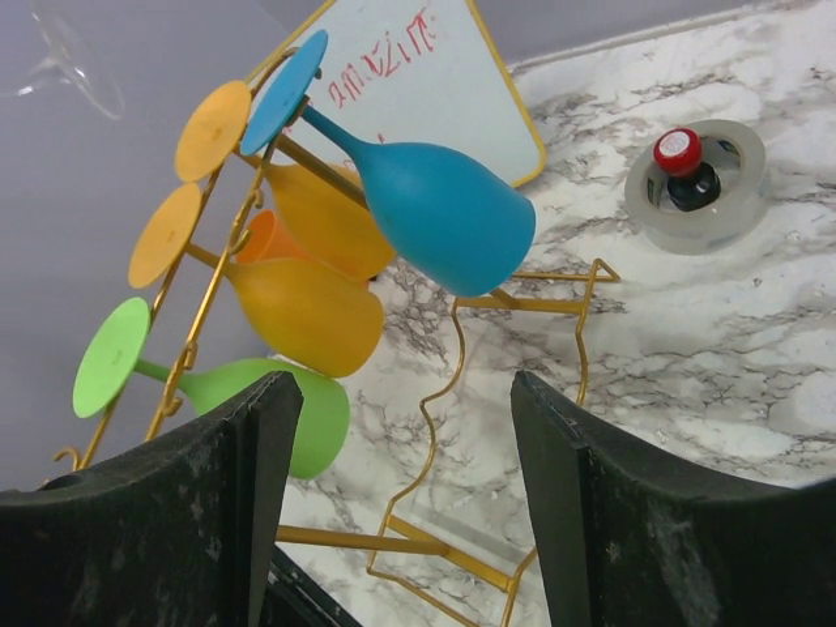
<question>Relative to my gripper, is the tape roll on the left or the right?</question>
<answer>right</answer>
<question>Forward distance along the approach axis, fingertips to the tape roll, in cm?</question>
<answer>approx. 29.5cm</answer>
